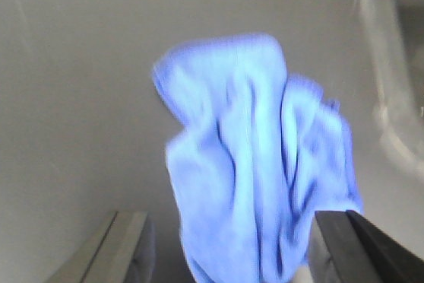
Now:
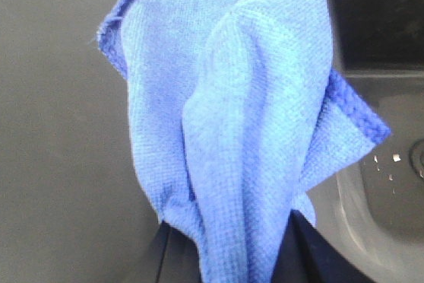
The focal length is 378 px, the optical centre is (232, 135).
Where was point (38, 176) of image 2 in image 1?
[8, 73]
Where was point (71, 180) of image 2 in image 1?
[48, 78]
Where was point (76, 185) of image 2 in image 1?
[53, 83]
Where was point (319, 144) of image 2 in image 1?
moved
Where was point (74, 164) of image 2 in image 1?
[52, 60]
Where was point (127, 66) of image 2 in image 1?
moved
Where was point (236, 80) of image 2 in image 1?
moved
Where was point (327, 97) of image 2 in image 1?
moved
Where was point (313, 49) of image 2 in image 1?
moved
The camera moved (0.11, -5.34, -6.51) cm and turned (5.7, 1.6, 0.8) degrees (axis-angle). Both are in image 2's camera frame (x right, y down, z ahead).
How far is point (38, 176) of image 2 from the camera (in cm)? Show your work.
Same point in image 1: (8, 73)
Lens distortion: small
With the camera's turn undone = (8, 73) rotated by (-5.7, -1.6, -0.8) degrees = (-5, 114)
Parallax in y = 114 - 176 = -62 px
Pixels from centre = 114 - 135 = -21 px
Depth = (focal length * move down - pixels from centre * move ahead) / parallax = (378 * (-5.34) - (-21) * (-6.51)) / (-62) = (-2018.52 - 136.71) / (-62) = -2155.23 / (-62) = 34.8 cm
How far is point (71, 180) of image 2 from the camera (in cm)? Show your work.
Same point in image 1: (48, 78)
Lens distortion: small
With the camera's turn undone = (48, 78) rotated by (-5.7, -1.6, -0.8) degrees = (36, 118)
Parallax in y = 118 - 180 = -62 px
Pixels from centre = 118 - 135 = -17 px
Depth = (focal length * move down - pixels from centre * move ahead) / parallax = (378 * (-5.34) - (-17) * (-6.51)) / (-62) = (-2018.52 - 110.67) / (-62) = -2129.19 / (-62) = 34.3 cm
